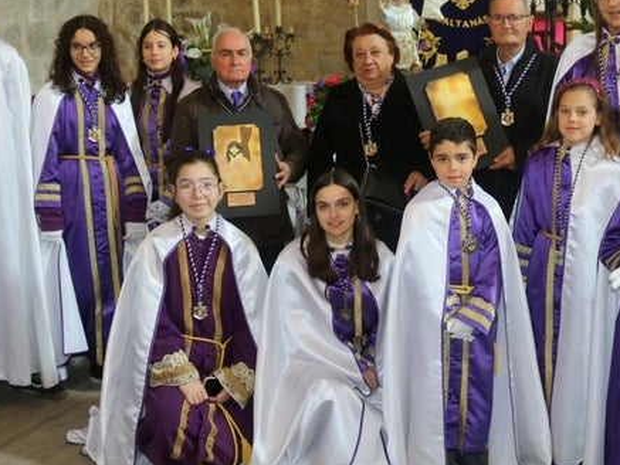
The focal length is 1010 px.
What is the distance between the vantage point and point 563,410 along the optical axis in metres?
3.73

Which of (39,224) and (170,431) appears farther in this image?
(39,224)

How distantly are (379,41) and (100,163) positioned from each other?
1.41 meters

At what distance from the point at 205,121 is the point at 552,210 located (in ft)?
4.87

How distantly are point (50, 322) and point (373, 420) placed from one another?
1.71m

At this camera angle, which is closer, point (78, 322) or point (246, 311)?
point (246, 311)

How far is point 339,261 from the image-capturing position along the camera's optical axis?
3.90m

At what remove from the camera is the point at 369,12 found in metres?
8.16

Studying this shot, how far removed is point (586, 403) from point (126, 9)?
282 inches

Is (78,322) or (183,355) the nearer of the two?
(183,355)

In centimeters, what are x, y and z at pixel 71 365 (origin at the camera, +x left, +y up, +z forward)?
(121, -67, 524)

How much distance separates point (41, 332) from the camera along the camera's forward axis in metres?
4.60

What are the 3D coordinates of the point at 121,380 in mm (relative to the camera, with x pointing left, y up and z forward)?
(719, -567, 3933)

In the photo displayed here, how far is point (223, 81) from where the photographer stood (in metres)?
4.44

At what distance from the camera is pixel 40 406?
4.70 m

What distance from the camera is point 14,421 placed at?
452cm

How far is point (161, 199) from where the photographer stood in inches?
185

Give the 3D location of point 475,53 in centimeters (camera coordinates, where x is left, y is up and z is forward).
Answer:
(-104, 113, 625)

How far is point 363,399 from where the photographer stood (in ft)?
12.8

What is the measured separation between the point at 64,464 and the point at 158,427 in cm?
47

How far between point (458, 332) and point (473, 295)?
16 centimetres
